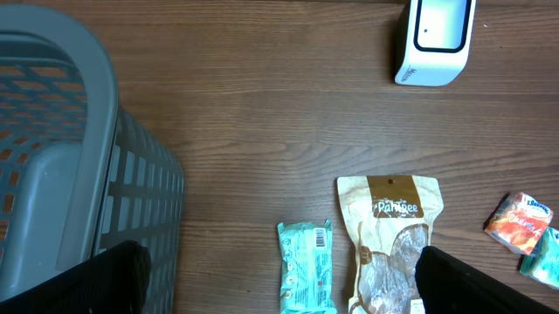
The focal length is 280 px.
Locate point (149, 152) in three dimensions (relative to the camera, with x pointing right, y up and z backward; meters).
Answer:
(-0.124, 0.006, -0.268)

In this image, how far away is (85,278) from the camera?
2.70 inches

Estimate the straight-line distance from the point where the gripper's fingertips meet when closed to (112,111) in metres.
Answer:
0.105

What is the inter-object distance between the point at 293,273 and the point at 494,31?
20.14 inches

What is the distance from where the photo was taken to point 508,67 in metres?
0.461

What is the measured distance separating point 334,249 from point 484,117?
0.318 metres

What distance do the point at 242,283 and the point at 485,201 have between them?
1.250 ft

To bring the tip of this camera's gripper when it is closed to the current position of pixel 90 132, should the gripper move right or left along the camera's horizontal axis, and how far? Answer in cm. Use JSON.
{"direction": "left", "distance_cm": 8.9}

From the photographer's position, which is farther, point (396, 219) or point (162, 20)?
point (162, 20)

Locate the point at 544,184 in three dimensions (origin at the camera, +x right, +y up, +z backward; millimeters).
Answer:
(400, -40, -426)

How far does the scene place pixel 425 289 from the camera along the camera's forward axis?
0.090 m

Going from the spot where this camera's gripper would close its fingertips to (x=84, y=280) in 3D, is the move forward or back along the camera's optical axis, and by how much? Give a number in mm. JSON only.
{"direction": "back", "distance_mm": 27}

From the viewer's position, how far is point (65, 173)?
392 mm

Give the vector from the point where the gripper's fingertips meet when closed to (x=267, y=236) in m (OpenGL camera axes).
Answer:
(-0.019, -0.082, -0.322)

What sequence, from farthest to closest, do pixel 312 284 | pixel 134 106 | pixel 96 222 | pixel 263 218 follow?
1. pixel 134 106
2. pixel 263 218
3. pixel 312 284
4. pixel 96 222

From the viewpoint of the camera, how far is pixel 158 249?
30.3 centimetres

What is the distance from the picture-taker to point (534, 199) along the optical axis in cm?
42.2

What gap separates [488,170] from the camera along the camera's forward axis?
0.431 m

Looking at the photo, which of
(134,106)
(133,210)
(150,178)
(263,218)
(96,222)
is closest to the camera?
(96,222)

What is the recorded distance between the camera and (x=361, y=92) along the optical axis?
0.455m

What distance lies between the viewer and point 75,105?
0.928 ft

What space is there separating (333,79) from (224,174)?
0.231 m

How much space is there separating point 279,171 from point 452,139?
0.896 feet

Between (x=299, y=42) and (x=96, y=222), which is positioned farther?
(x=299, y=42)

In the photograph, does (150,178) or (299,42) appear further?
(299,42)

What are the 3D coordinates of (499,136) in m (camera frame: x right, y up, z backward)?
(0.342, 0.034, -0.440)

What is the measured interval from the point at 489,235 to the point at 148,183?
18.32 inches
